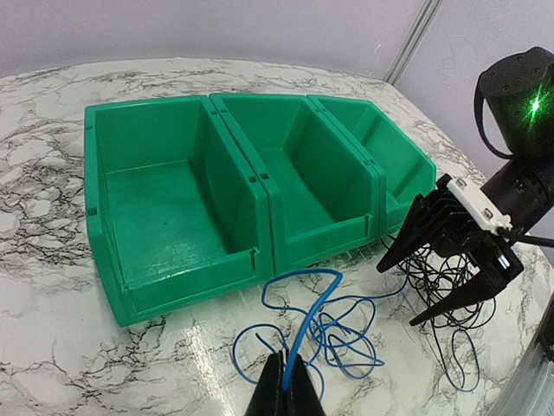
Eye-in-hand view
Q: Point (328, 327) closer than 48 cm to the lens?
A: Yes
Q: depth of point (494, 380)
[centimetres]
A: Its depth is about 23.9 cm.
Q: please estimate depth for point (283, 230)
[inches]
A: About 8.4 in from the camera.
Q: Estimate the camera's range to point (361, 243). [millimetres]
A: 270 mm or so.
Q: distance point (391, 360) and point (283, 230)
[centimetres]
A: Roughly 15.8 cm in a straight line.
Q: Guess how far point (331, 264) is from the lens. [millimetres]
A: I'd say 283 mm.
